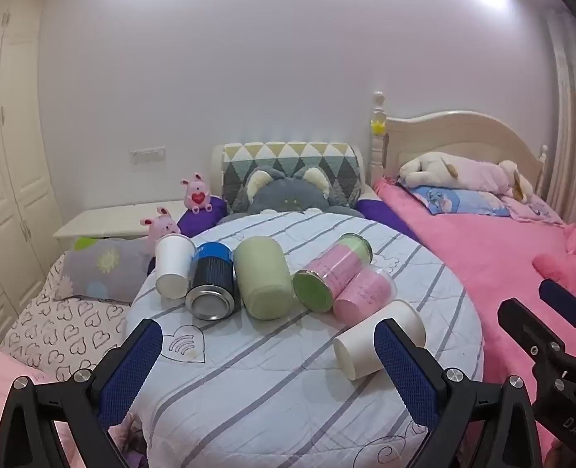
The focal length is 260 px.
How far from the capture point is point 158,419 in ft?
0.605

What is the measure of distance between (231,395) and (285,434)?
2.74 inches

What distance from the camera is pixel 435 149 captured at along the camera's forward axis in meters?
1.270

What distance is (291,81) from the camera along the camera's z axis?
3.692ft

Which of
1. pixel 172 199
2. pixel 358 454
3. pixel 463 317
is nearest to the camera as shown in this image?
pixel 358 454

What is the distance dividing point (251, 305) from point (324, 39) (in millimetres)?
1315

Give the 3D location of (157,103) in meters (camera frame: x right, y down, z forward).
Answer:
(-0.689, -0.725, 1.124)

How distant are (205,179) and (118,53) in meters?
0.973

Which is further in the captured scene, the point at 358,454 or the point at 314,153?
the point at 314,153

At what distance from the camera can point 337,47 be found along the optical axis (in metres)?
1.034

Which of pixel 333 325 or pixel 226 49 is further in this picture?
pixel 226 49

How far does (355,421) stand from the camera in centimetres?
19.2

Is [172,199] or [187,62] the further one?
[172,199]

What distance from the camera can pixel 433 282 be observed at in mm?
385

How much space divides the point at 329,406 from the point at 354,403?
0.084 feet

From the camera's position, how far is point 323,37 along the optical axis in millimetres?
1007

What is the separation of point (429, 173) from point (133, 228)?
1.510 metres

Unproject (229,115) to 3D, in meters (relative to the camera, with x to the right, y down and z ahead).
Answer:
(-0.291, -0.616, 1.198)

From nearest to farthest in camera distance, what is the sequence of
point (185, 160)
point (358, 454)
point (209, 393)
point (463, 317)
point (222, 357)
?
point (358, 454)
point (209, 393)
point (222, 357)
point (463, 317)
point (185, 160)

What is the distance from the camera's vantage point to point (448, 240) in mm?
809

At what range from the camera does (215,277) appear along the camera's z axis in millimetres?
311

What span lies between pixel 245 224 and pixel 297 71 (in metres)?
0.968

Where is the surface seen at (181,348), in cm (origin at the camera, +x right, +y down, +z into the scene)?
(-12.6, 13.7, 26.5)
